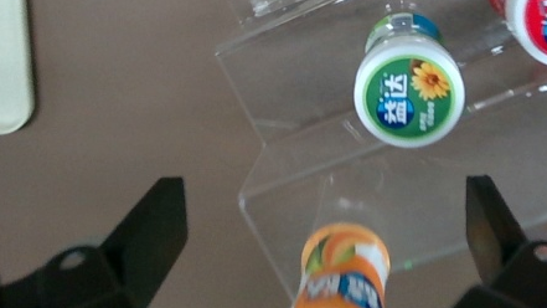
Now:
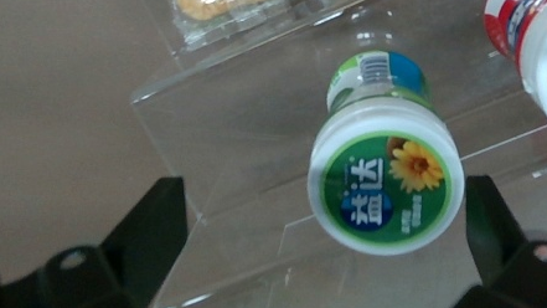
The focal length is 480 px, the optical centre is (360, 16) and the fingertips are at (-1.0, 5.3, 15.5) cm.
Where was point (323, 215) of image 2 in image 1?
[364, 116]
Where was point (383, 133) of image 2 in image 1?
[407, 56]
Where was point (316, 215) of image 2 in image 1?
[360, 116]
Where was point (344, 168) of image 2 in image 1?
[379, 81]
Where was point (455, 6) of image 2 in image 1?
out of view
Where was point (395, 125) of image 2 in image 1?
[415, 51]
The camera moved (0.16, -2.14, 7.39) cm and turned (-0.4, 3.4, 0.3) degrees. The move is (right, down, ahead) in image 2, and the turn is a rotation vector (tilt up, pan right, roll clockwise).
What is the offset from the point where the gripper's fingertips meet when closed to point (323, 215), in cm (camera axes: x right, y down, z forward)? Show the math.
Match in image 1: (364, 116)
Lens distortion: small
Corrected for the turn = (364, 116) rotated by (0.4, -3.4, -0.3) degrees = (336, 113)
Disparity in y = 113 - 215 = -102 px
Pixels from centre = 113 - 16 = 97 px
Depth = (focal length · move down - pixels from centre · move ahead) / disparity = (480 · (-2.14) - 97 · 7.39) / (-102) = (-1027.2 - 716.83) / (-102) = -1744.03 / (-102) = 17.1 cm
Right of the camera = (x - centre x) · depth / focal length = (323 - 360) · 17.1 / 480 = -1.3 cm
Down from the camera = (y - centre y) · depth / focal length = (215 - 16) · 17.1 / 480 = 7.1 cm
Offset = (right, down, depth) - fingertips = (-1.3, 7.1, 17.1) - (-1.0, 5.3, 15.5) = (-0.3, 1.8, 1.6) cm
Would the fingertips close on that exact spot? no
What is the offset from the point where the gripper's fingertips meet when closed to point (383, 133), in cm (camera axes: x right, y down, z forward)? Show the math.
Match in image 1: (407, 56)
Lens distortion: small
Corrected for the turn = (407, 56) rotated by (0.4, -3.4, -0.3) degrees = (379, 52)
Disparity in y = 52 - 133 = -81 px
Pixels from centre = 52 - 16 = 36 px
Depth = (focal length · move down - pixels from centre · move ahead) / disparity = (480 · (-2.14) - 36 · 7.39) / (-81) = (-1027.2 - 266.04) / (-81) = -1293.24 / (-81) = 16.0 cm
Right of the camera = (x - centre x) · depth / focal length = (383 - 360) · 16.0 / 480 = 0.8 cm
Down from the camera = (y - centre y) · depth / focal length = (133 - 16) · 16.0 / 480 = 3.9 cm
Offset = (right, down, depth) - fingertips = (0.8, 3.9, 16.0) - (-1.0, 5.3, 15.5) = (1.8, -1.4, 0.5) cm
Would the fingertips close on that exact spot? maybe
